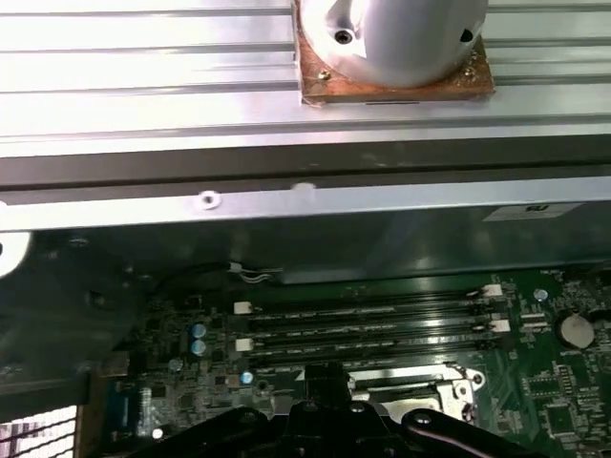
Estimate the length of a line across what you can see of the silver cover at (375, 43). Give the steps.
True size ≈ 12.4 cm
Endpoints: (310, 43), (474, 43)
Size in pixels = 474 - 310 = 164 px
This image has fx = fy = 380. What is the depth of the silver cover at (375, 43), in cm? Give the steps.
Depth = focal length · true size / size in pixels = 380 · 12.4 / 164 = 28.7 cm
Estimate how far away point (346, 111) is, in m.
0.299
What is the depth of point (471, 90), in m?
0.301
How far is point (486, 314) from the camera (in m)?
0.224
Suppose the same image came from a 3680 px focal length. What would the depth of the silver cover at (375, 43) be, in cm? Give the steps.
Depth = focal length · true size / size in pixels = 3680 · 12.4 / 164 = 278.2 cm
